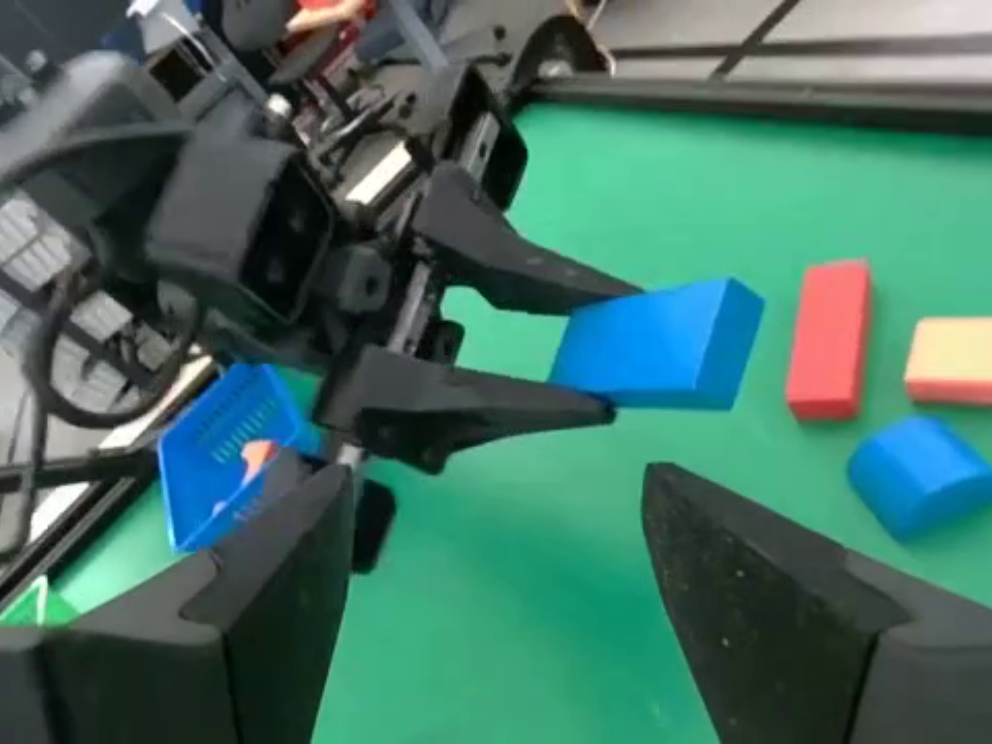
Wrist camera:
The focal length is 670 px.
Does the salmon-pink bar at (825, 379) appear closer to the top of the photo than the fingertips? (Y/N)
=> Y.
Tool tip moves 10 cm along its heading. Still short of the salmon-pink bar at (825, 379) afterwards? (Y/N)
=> Y
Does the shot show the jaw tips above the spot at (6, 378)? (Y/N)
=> N.
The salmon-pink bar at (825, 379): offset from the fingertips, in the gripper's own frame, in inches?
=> Go 5.9 in to the right, 1.6 in down and 6.2 in forward.
